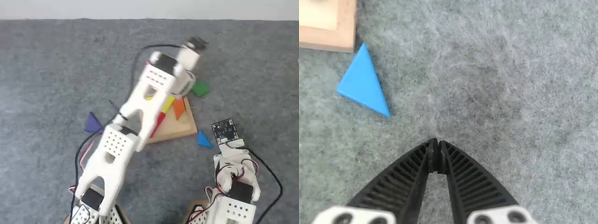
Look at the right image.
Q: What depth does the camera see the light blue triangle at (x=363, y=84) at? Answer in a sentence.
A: Looking through the camera, the light blue triangle at (x=363, y=84) is about 13.1 cm away.
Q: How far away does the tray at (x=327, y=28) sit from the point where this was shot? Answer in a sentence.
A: Relative to the camera, the tray at (x=327, y=28) sits at a depth of 13.0 cm.
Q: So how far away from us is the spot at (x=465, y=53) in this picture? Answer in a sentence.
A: From the viewpoint of this photo, the spot at (x=465, y=53) is 16.7 cm away.
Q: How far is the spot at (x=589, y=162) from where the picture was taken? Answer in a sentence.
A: Looking through the camera, the spot at (x=589, y=162) is about 19.5 cm away.
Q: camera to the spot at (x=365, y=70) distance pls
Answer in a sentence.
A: In camera coordinates, the spot at (x=365, y=70) has a depth of 13.2 cm.
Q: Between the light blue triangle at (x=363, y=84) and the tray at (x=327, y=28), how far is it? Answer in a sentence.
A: The estimated distance from the light blue triangle at (x=363, y=84) to the tray at (x=327, y=28) is 4.0 cm.
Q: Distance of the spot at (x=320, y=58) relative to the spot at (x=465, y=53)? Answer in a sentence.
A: The spot at (x=465, y=53) and the spot at (x=320, y=58) sit about 10.0 cm from each other.
